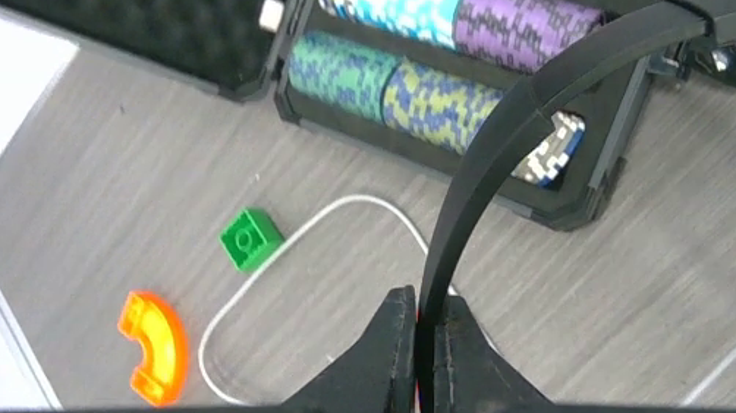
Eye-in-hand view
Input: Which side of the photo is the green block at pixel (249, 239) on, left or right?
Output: left
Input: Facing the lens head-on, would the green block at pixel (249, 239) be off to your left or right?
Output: right
